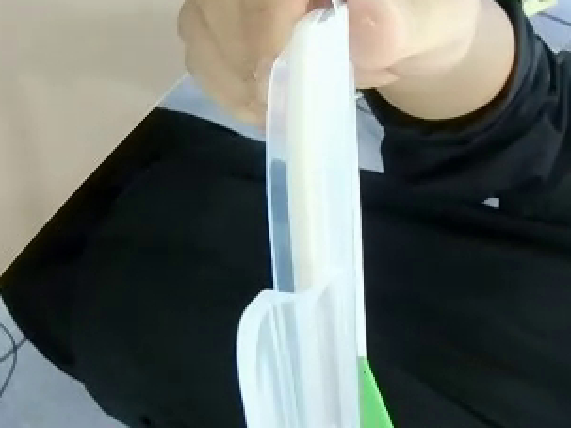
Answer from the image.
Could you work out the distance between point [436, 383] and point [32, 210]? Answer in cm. Just about 37.4 centimeters.
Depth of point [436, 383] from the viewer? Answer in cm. The camera is 47.2 centimeters from point [436, 383].
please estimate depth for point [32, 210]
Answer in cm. Depth: 58.8 centimeters.
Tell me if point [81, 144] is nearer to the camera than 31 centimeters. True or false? False.
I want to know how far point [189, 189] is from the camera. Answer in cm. About 65.7 centimeters from the camera.
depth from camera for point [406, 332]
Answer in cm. Roughly 50.1 centimeters.
